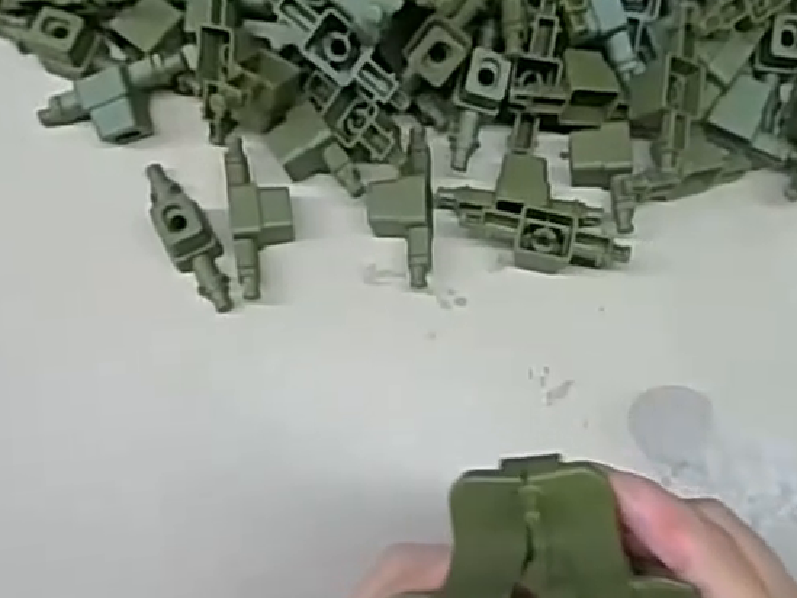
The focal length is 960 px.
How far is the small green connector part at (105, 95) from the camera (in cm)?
39.5
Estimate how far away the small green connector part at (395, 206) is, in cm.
39.2
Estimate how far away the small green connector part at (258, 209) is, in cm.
39.1
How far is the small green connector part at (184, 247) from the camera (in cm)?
38.9
